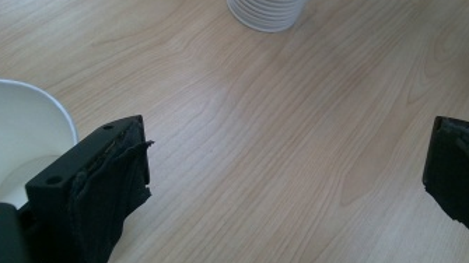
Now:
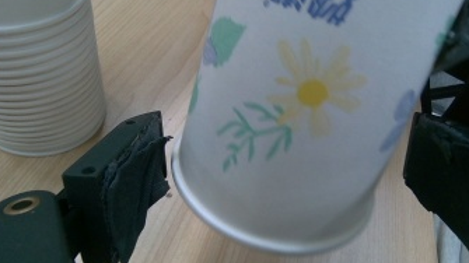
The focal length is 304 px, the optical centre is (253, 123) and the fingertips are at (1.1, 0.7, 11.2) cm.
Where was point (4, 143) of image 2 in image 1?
[237, 10]
